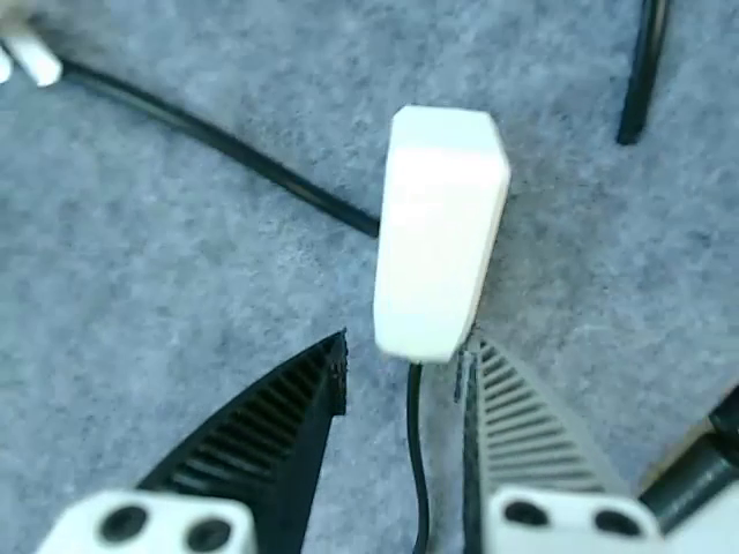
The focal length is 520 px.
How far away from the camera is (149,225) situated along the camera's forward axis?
0.130m

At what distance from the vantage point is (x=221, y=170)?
0.122 meters

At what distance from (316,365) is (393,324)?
21mm

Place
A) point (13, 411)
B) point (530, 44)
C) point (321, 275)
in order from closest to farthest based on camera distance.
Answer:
1. point (530, 44)
2. point (321, 275)
3. point (13, 411)

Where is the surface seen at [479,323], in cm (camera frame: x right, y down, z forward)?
(2.8, 1.2, 13.4)

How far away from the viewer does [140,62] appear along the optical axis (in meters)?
0.114

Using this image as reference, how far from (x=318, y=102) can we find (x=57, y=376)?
11.1 centimetres

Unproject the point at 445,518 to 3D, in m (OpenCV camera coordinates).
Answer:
(0.023, 0.075, 0.164)

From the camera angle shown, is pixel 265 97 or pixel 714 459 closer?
pixel 265 97

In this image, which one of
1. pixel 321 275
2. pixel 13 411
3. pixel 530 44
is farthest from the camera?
pixel 13 411

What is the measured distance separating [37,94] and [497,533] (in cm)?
12.9

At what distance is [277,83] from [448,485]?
0.122 meters

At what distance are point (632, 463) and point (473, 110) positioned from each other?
0.360ft

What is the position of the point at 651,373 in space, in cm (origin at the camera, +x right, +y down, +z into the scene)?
(7.3, 2.5, 13.6)

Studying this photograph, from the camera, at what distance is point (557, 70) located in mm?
108

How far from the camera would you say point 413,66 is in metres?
0.109

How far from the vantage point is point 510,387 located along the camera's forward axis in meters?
0.105

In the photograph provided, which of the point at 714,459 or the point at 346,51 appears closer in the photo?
the point at 346,51

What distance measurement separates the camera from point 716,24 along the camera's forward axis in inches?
3.98

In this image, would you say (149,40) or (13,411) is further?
(13,411)

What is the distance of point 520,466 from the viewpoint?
8.6 cm

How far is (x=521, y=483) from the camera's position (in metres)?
0.082
